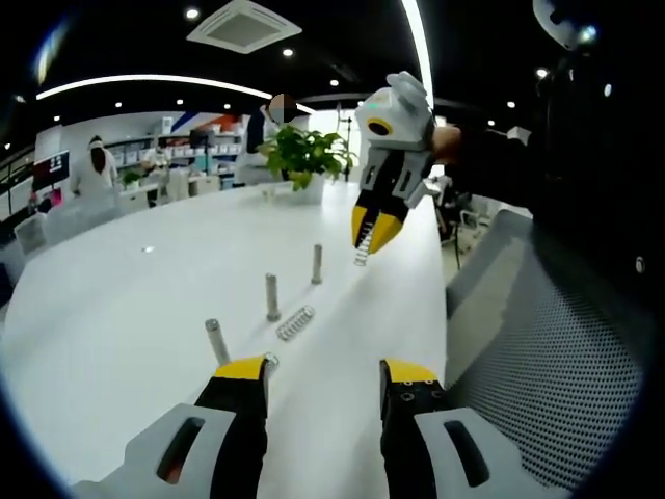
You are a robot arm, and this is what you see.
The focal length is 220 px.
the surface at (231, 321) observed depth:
9.0 in.
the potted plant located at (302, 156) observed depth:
30.2 in.
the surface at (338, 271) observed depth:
14.3 in.
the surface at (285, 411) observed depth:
5.5 in.
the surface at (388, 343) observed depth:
8.6 in.
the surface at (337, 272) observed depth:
14.2 in.
